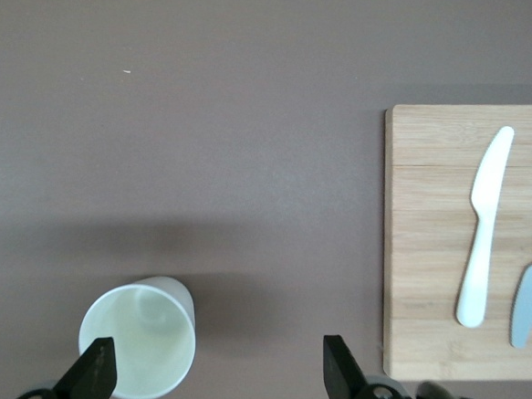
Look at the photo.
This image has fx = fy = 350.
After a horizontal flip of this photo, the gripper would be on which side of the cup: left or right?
Left
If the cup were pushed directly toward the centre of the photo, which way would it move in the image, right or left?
Right
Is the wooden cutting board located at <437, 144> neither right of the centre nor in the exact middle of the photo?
No
